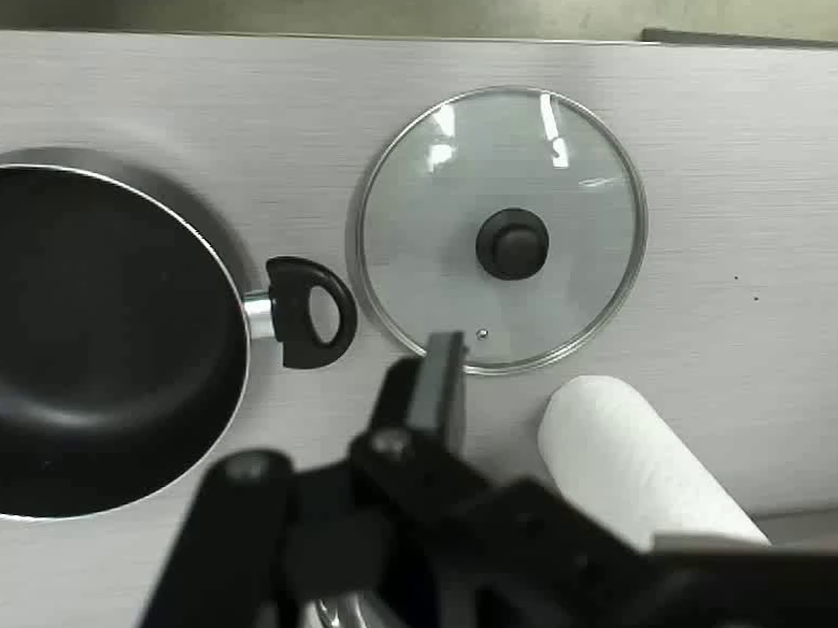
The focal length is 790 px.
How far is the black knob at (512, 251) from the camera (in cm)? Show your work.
Real size ≈ 5.7 cm
Edges: (512, 208), (512, 280)
Apparent size = 280 − 208 = 72 px
Depth = focal length × real size ÷ apparent size = 790 × 5.7 ÷ 72 = 62.5 cm
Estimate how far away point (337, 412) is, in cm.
67.8
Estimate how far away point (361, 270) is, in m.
0.641
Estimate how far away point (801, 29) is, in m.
1.685
